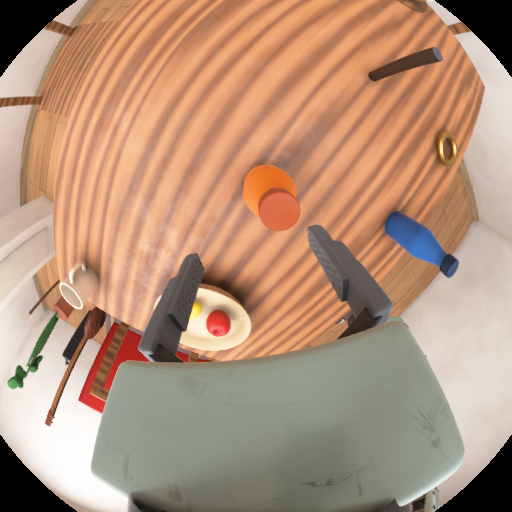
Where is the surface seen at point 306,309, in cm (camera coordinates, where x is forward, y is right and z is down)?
(42.1, 11.9, 12.6)

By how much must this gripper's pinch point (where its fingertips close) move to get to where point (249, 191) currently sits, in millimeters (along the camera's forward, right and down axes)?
(67, -5, -67)

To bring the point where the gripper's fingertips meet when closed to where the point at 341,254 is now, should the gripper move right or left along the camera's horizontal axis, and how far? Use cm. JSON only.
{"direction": "right", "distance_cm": 4.6}

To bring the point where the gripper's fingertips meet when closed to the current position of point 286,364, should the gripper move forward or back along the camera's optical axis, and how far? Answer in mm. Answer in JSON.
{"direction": "back", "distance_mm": 99}

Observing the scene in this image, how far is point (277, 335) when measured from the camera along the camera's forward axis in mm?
470

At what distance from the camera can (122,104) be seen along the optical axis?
18.0 centimetres

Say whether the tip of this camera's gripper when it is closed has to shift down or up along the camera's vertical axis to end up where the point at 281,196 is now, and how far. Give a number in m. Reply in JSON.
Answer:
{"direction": "up", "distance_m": 0.043}

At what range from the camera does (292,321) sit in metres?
0.441

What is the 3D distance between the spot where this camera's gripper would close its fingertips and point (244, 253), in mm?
202

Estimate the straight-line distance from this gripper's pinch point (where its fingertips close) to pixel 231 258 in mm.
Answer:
210

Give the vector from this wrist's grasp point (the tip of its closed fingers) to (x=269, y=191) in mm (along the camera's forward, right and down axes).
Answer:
(20, 14, -50)

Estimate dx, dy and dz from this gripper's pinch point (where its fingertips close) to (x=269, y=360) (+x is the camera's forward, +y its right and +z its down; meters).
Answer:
(-0.097, 0.005, 0.029)

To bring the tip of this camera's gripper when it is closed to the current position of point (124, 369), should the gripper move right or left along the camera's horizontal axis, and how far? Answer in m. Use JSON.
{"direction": "left", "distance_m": 0.038}

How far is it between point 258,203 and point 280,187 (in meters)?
0.029

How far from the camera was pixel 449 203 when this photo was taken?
3.308 ft

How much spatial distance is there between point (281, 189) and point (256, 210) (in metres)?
0.054

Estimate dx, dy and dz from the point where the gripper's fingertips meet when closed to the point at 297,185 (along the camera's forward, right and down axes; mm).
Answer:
(141, 67, -105)

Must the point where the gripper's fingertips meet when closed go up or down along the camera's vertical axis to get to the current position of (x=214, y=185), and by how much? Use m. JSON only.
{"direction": "up", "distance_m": 0.103}

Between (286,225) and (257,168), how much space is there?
108 millimetres

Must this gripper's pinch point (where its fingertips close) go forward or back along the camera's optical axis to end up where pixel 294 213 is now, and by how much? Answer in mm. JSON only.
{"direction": "forward", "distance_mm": 21}
